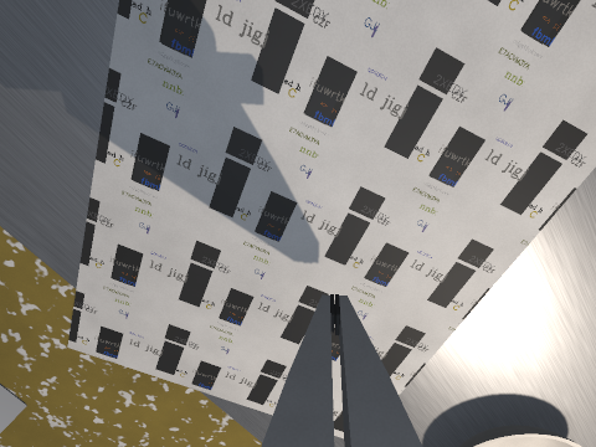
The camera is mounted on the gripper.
Up/down to aim the gripper at the sheet of paper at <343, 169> (camera frame): up
the sheet of paper offset from gripper (L/R) (cm; positive means left): -0.4
claw alignment to the surface at <556, 94> (cm; use signs: + is left and up): (-9.2, 9.3)
fingertips to the sheet of paper along approach axis (cm): 2.0
